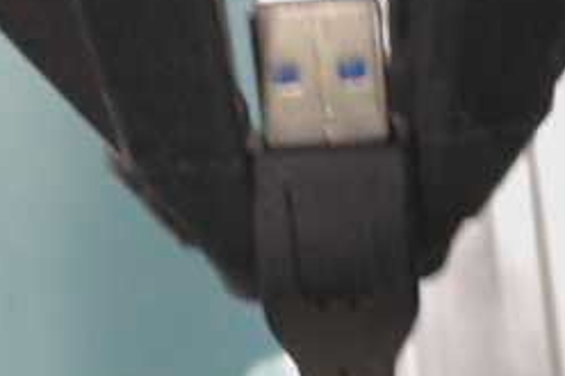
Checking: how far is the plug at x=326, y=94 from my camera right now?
14.7 cm.

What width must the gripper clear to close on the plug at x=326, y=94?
1.3 cm.

